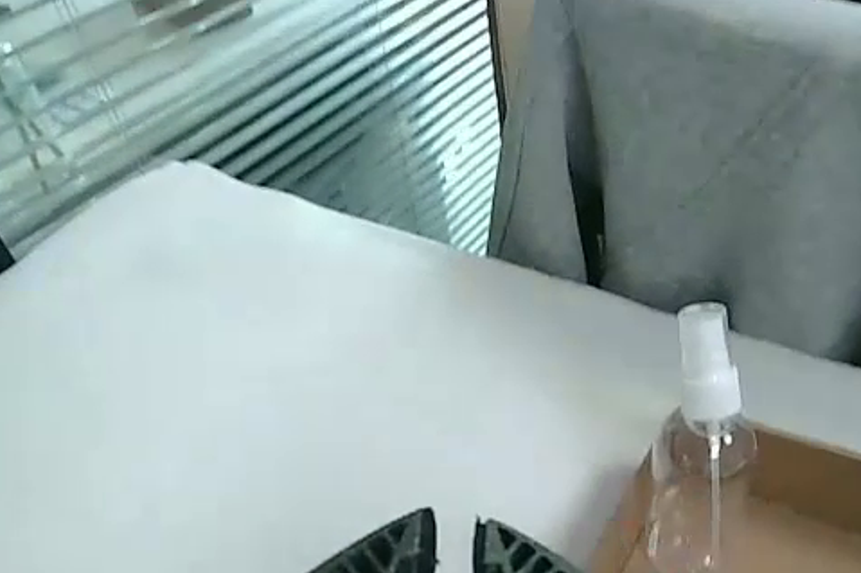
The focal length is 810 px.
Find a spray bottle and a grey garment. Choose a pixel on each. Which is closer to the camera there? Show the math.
Spray bottle: at (705, 442), depth ≈ 34.5 cm
Grey garment: at (802, 158), depth ≈ 41.7 cm
Depths: 34.5 < 41.7
Closer to the camera: spray bottle
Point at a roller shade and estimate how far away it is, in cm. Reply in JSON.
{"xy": [78, 60], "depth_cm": 60.9}
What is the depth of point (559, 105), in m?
0.503
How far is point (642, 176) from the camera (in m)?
0.492
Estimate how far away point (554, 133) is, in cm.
51.9
